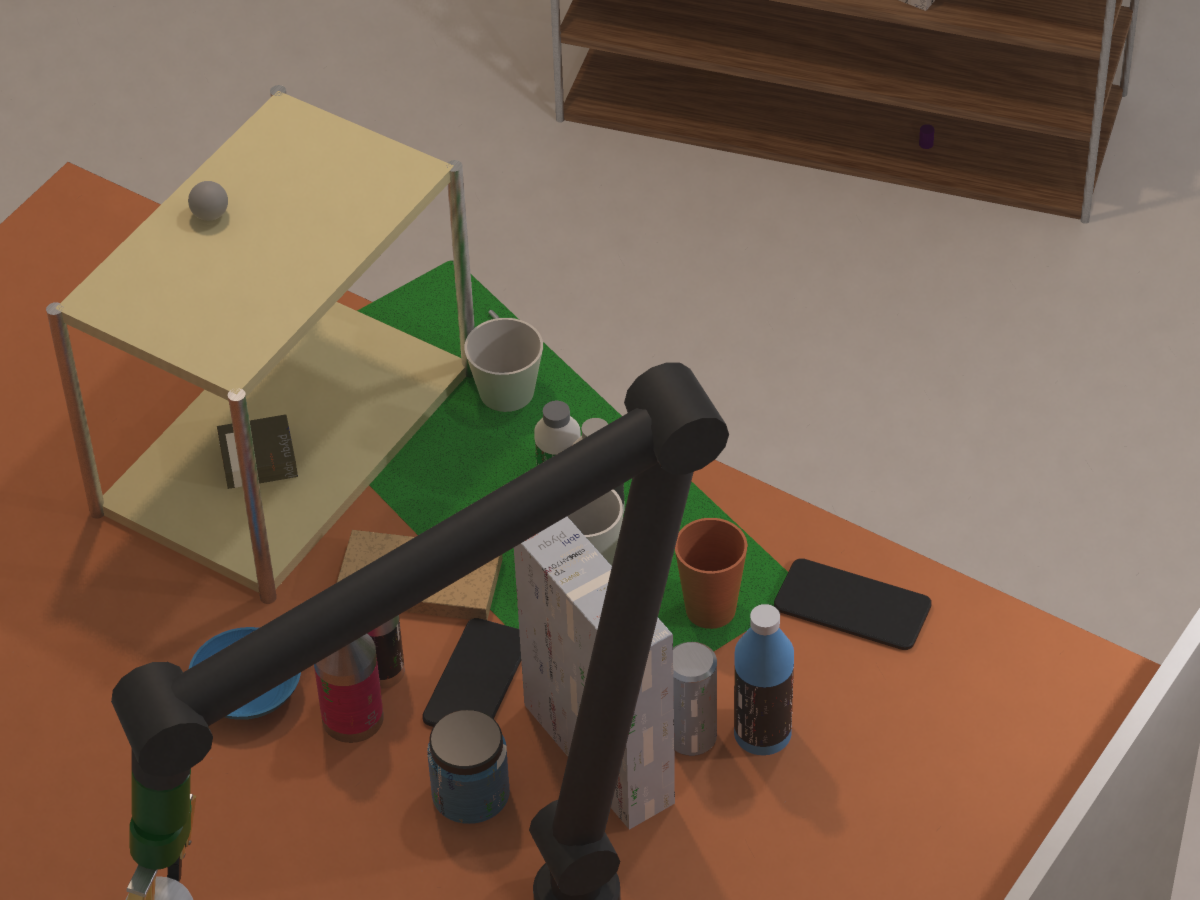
the bottle at [763, 684] observed depth:
3.36 m.
camera range to the phone at [853, 604]:
3.57 m.
the spot at [243, 145] vs the spot at [946, 560] closest:
The spot at [243, 145].
3D distance between the spot at [294, 301] and the phone at [853, 604]:
0.69 m.
distance camera to the cup at [504, 362]:
3.81 m.
